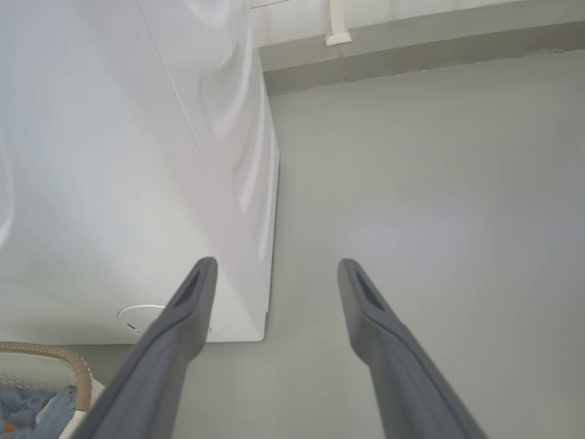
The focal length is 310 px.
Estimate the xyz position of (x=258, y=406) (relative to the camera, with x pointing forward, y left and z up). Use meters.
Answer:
(0.364, 0.041, -0.233)

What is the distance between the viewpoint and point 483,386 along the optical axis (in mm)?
341

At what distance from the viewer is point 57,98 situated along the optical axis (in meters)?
0.157

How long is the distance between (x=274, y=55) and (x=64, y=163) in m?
0.935

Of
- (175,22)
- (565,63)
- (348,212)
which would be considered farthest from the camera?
(565,63)

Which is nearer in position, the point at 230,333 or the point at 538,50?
the point at 230,333

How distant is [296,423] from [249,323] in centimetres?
12.8

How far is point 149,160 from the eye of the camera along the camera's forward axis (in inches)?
7.30

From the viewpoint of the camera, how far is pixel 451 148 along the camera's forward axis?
2.123ft

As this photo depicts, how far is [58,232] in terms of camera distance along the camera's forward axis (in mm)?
238

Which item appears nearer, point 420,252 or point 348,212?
point 420,252

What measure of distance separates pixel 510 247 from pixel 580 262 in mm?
82

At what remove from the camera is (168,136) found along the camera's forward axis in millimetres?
197

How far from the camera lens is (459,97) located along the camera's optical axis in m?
0.777

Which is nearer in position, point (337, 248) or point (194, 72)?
point (194, 72)

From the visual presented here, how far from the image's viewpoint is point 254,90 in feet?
1.633

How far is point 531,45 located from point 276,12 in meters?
0.710

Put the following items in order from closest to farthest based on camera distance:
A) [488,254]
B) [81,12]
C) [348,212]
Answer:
[81,12] → [488,254] → [348,212]

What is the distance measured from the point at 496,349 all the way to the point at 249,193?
0.353 m

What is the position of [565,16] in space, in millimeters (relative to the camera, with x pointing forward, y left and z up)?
(837, -702, 522)

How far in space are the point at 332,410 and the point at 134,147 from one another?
34.6 cm

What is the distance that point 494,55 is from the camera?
0.866 m

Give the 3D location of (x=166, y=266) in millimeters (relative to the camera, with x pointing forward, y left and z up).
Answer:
(269, 115, -43)
